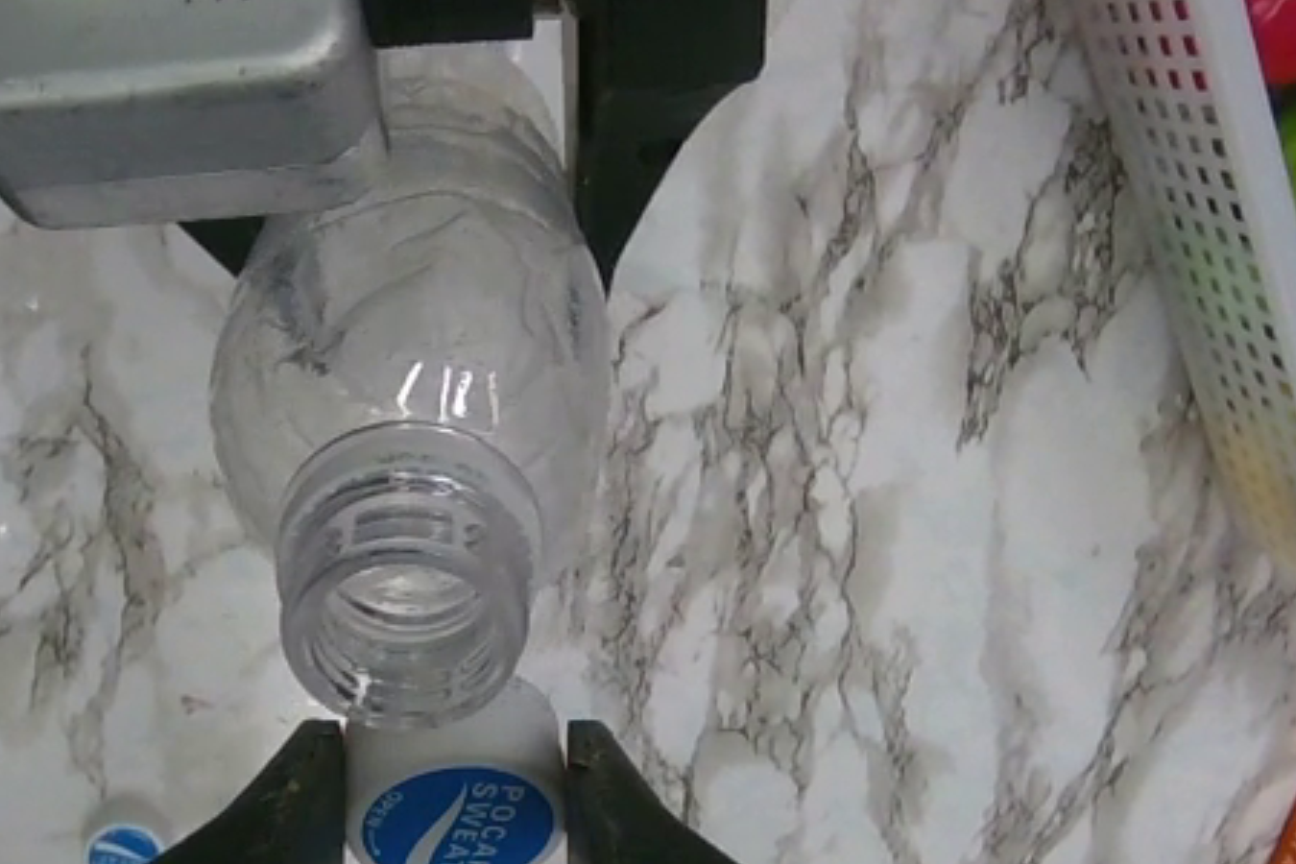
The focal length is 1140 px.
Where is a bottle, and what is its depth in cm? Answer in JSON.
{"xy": [413, 352], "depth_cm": 14.0}
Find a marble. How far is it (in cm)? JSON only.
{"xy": [917, 612], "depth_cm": 45.1}
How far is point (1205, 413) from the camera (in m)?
0.434
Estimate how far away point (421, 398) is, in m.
0.138
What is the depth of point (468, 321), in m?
0.143
